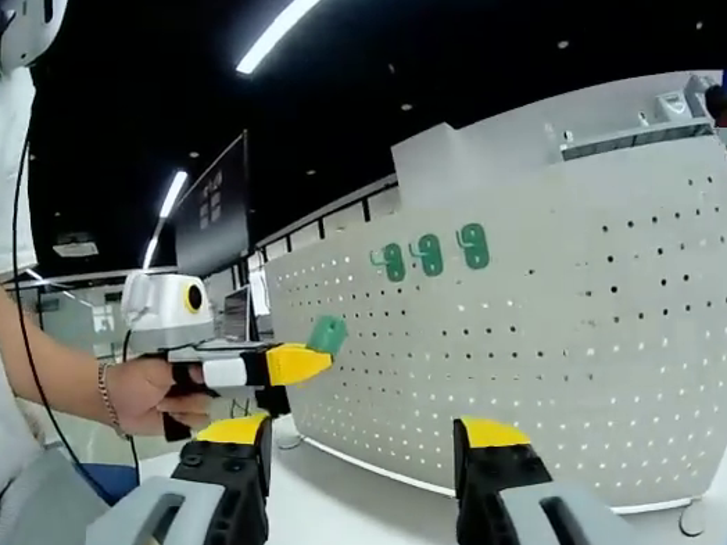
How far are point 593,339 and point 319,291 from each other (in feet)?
1.206

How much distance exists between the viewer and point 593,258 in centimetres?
19.5

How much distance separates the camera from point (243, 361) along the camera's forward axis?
0.197m

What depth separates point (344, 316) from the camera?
0.413 m

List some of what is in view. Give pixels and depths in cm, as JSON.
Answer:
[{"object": "green hook", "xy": [328, 334], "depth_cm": 22.0}]

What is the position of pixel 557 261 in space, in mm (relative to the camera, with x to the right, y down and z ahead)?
(171, -11, 219)

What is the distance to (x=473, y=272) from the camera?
10.91 inches

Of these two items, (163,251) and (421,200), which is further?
(163,251)

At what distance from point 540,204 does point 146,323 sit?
35.5 cm

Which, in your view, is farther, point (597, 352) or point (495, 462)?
point (597, 352)

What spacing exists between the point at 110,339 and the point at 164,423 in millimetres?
6169

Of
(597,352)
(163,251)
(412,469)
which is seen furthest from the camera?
(163,251)

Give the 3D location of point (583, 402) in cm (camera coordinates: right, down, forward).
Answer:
(20.7, 11.9, 19.7)

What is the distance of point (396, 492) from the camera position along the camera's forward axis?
326mm

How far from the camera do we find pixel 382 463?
37.9 centimetres

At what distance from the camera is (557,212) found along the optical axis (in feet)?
0.706

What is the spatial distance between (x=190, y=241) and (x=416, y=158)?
2.593 metres

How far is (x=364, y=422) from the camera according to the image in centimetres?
39.8
